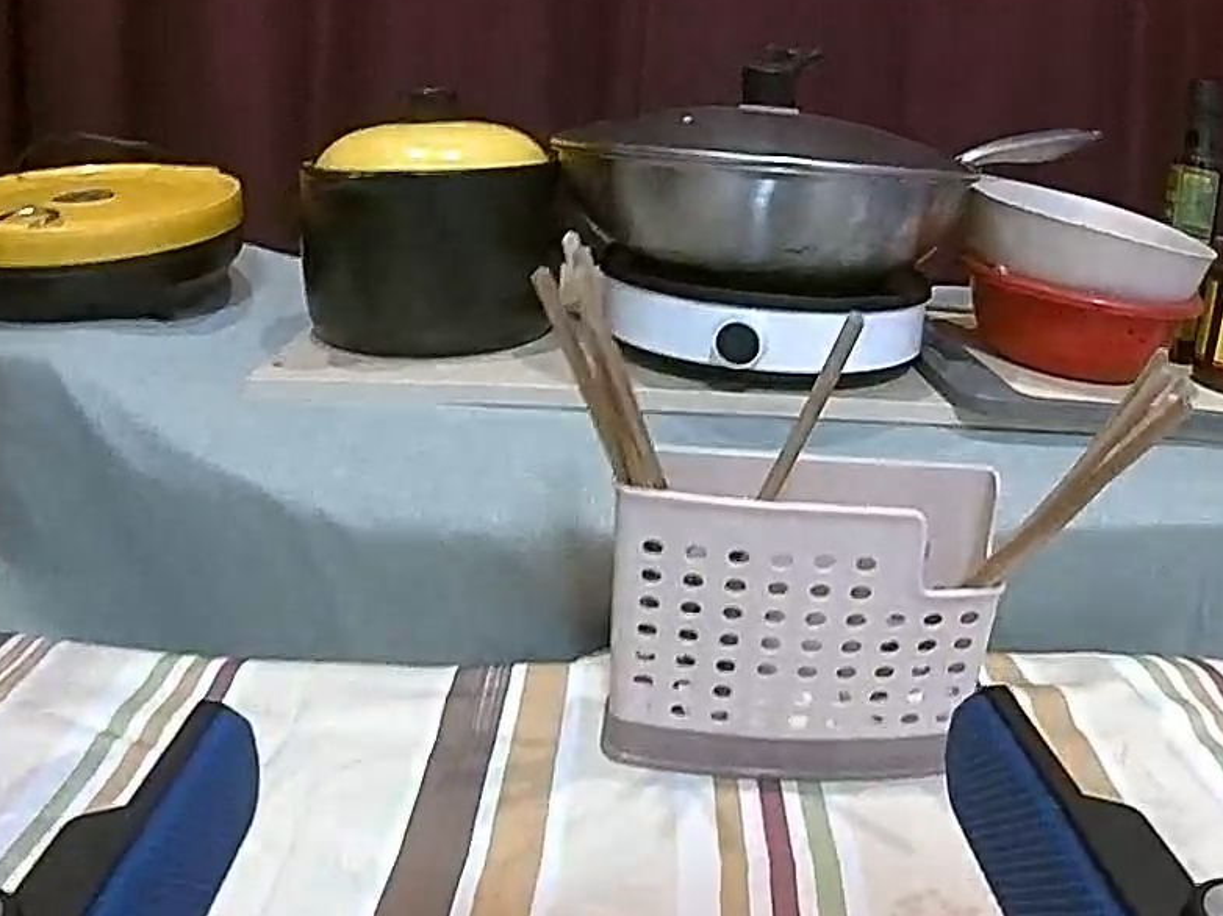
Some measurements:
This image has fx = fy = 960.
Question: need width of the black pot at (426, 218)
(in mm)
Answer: 197 mm

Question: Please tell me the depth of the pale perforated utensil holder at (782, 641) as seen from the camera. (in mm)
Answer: 427 mm

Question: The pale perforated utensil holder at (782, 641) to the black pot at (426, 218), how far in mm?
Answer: 413 mm

